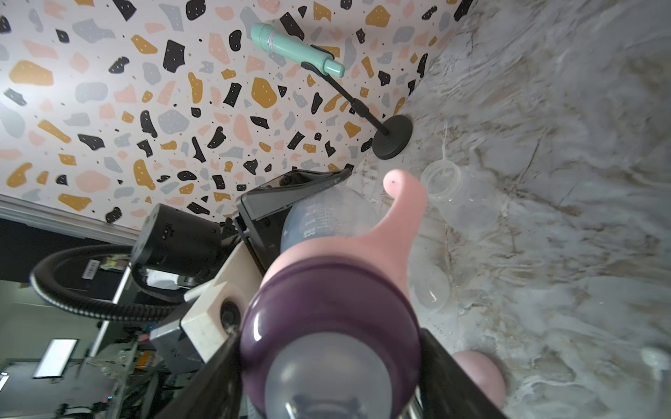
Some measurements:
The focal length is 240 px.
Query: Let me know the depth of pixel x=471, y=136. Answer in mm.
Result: Maybe 453 mm.
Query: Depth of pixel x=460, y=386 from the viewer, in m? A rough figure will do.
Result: Maybe 0.07 m.
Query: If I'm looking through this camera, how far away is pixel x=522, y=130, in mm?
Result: About 388 mm.
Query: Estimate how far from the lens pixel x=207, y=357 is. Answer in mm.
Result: I'd estimate 127 mm.
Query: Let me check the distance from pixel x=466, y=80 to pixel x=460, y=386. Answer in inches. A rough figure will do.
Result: I'd say 23 in.
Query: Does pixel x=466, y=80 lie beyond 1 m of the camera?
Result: no
